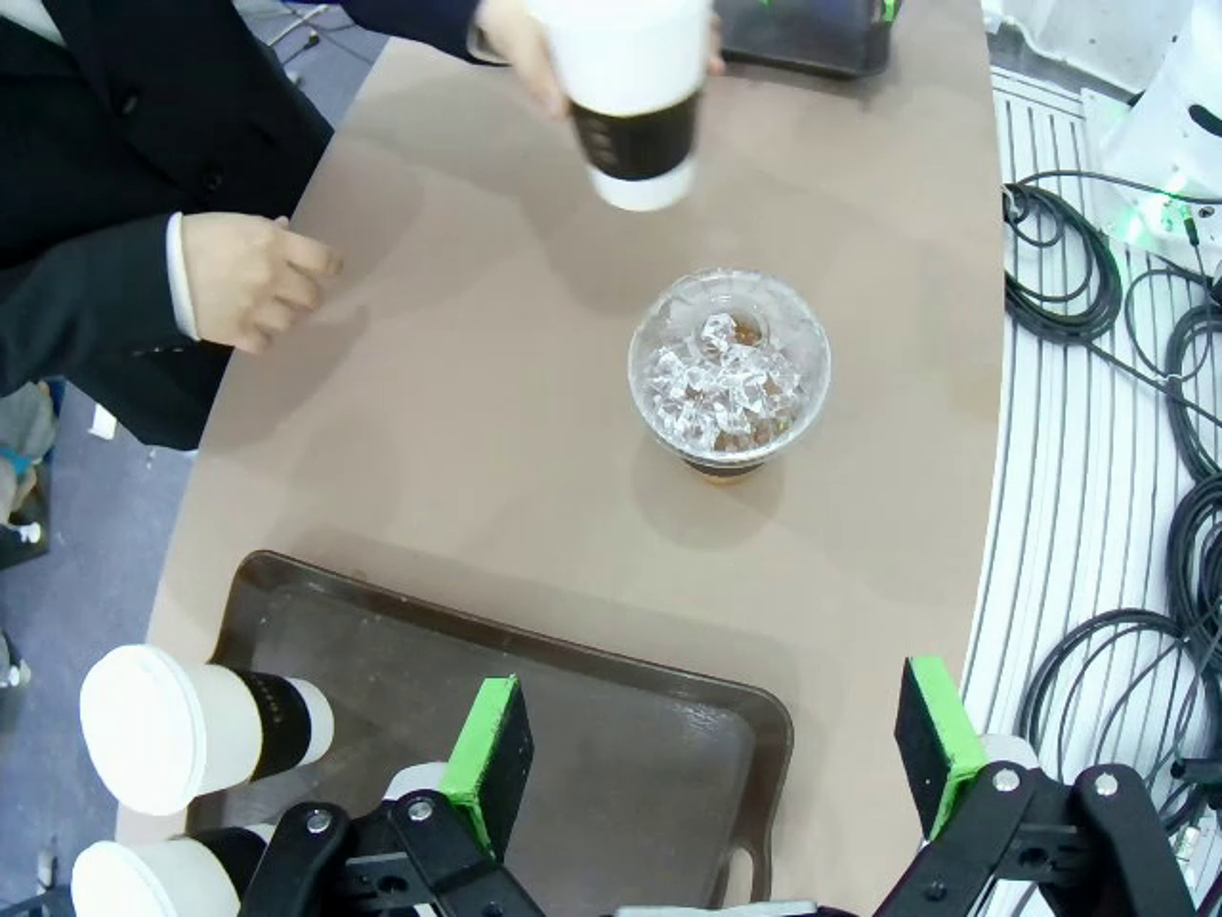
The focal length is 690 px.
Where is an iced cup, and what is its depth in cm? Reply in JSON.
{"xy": [730, 373], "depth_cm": 32.6}
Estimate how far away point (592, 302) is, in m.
0.48
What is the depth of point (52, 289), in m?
0.32
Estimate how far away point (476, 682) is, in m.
0.43
